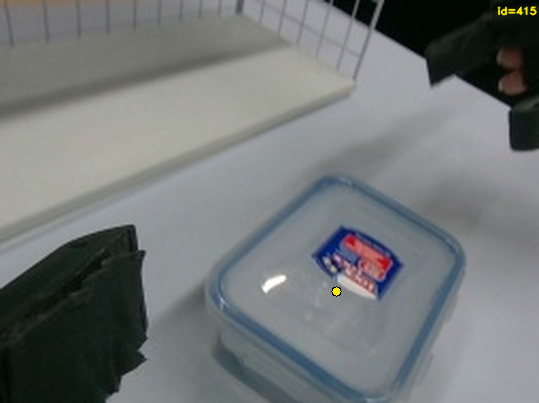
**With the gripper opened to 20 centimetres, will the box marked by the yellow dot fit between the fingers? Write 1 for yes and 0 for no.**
1

